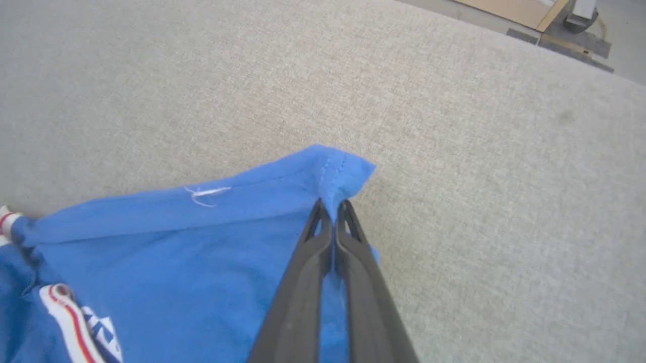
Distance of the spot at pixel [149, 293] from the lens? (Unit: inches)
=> Estimated at 6.4 inches.
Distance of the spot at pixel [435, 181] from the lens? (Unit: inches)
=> Estimated at 6.6 inches.
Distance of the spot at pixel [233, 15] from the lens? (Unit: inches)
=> Estimated at 9.3 inches.
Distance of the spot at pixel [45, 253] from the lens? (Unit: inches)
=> Estimated at 7.0 inches.
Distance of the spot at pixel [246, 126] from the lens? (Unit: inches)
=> Estimated at 7.8 inches.
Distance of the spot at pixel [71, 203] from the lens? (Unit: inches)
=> Estimated at 8.2 inches.
